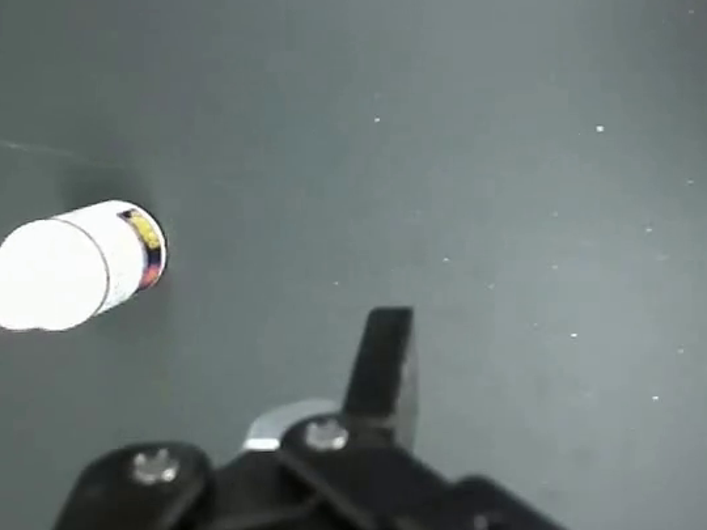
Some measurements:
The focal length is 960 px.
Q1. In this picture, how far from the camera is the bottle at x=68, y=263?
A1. Roughly 20 in.

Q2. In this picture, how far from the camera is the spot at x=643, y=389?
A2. Roughly 21 in.

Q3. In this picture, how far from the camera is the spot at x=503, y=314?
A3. Roughly 21 in.

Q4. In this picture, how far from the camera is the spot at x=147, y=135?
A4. Roughly 22 in.

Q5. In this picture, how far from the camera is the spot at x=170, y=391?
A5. Roughly 24 in.

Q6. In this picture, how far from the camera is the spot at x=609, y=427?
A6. Roughly 21 in.

